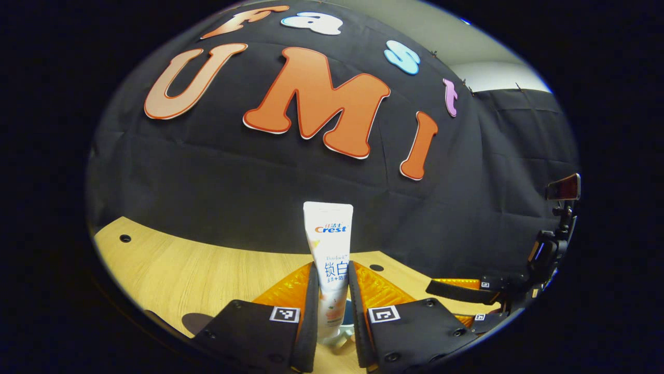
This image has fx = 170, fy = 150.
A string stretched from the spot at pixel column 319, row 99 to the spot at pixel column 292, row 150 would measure 16.8 cm.
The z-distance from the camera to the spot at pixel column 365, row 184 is 51.6 cm.
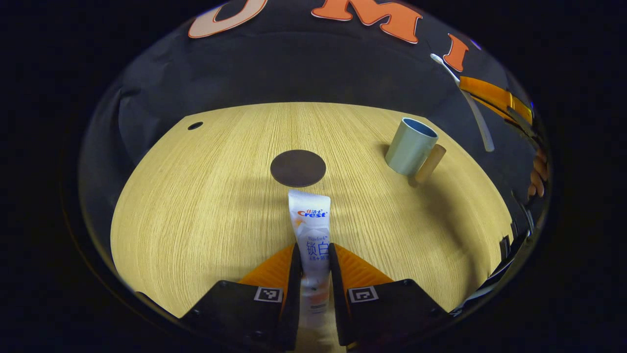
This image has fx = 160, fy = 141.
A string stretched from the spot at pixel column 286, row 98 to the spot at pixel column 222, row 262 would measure 61.7 cm.
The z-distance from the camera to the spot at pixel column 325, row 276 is 10.2 cm.
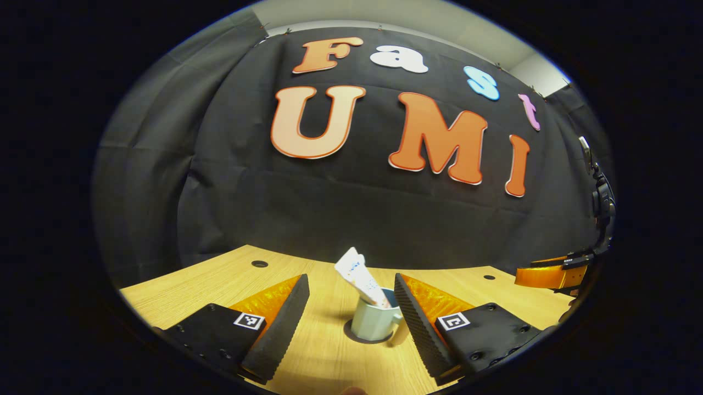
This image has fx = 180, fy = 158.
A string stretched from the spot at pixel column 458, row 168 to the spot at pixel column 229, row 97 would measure 92.5 cm.
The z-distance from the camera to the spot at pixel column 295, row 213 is 56.4 cm.
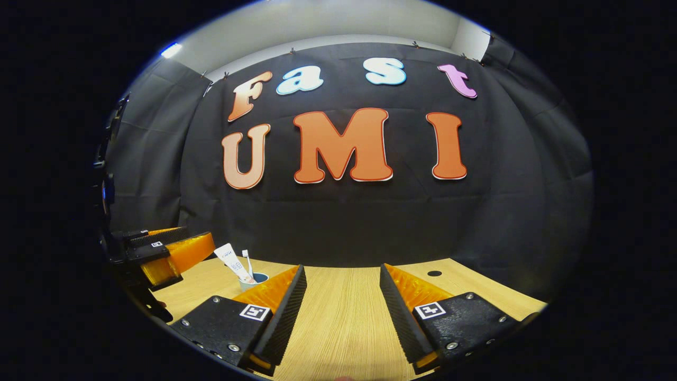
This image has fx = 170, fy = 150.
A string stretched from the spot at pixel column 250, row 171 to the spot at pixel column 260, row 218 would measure 20.3 cm.
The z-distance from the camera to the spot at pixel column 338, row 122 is 50.2 cm.
